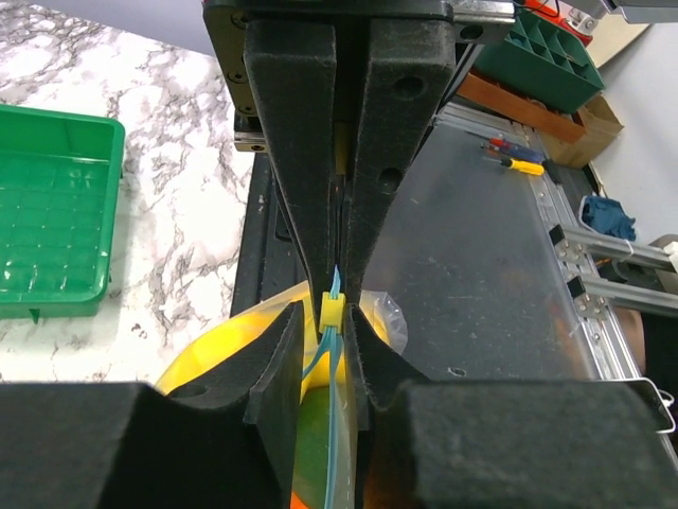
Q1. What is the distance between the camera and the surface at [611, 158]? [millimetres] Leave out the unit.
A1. 2104

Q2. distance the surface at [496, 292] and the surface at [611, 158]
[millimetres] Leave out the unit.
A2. 1948

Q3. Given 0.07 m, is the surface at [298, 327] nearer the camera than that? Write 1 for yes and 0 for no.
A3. 0

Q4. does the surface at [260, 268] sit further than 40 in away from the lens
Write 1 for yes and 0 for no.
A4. 0

